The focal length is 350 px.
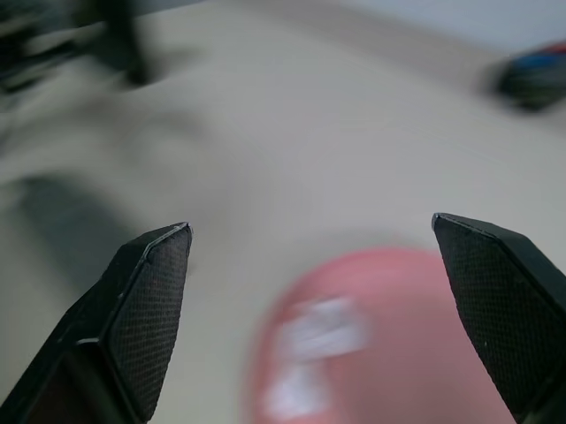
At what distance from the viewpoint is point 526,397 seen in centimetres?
6.4

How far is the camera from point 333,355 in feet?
0.74

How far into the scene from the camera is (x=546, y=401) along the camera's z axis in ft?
0.20

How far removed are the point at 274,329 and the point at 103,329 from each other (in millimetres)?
196

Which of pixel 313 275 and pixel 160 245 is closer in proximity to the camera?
pixel 160 245

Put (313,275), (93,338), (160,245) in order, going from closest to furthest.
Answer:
(93,338) → (160,245) → (313,275)

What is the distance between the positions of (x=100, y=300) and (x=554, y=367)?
79 mm

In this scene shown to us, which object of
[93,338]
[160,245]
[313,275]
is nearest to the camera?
[93,338]

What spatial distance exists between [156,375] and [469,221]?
0.08m

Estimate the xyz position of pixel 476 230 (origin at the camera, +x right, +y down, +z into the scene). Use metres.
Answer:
(0.046, 0.005, 0.080)

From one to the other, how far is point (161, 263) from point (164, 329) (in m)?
0.01

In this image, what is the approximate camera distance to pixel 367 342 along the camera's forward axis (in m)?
0.23

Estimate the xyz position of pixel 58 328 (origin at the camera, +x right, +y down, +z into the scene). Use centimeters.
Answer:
(-3.7, 2.0, 5.8)

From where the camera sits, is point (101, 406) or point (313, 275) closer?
point (101, 406)

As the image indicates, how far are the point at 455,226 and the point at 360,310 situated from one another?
166mm

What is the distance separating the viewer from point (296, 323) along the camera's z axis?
9.52 inches

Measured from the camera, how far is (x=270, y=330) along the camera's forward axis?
240 mm

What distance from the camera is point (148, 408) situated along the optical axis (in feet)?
0.22

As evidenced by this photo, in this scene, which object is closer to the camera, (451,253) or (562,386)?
(562,386)

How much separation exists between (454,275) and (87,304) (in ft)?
0.28

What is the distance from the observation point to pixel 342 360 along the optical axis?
0.22m

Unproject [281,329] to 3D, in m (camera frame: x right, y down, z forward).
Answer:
(0.002, 0.083, 0.240)

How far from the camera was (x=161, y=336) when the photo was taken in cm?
7.4
